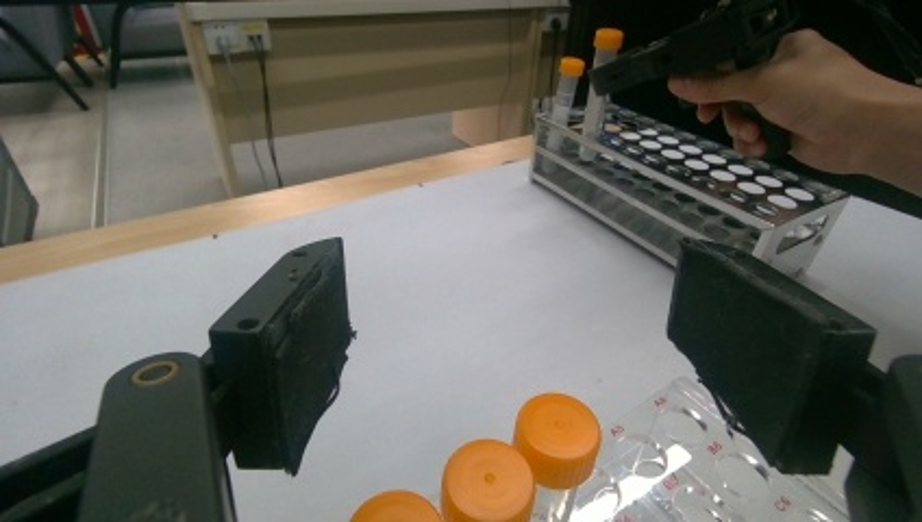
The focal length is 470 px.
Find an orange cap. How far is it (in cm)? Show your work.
Location: (488, 483)
Edges: (442, 480), (531, 480)
Size in pixels = 531 - 442 = 89 px
Actual size: about 2.0 cm
Distance from the camera = focal length * actual size / size in pixels = 470 * 2.0 / 89 = 10.6 cm
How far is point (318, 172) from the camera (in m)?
2.122
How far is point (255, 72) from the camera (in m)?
1.394
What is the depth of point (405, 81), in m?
1.632
